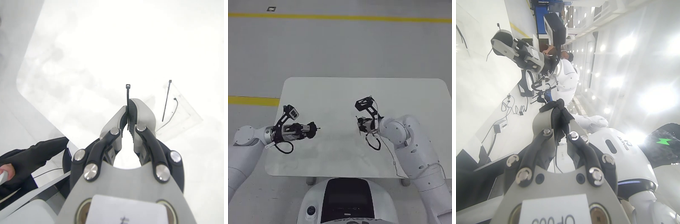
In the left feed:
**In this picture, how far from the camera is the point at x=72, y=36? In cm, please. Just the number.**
29.5

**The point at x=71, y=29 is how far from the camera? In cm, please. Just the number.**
29.5

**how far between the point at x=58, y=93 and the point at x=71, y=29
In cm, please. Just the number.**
20.1

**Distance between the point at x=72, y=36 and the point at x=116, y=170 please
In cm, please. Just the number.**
37.5

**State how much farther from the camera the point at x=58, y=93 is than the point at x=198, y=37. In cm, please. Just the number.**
17.6

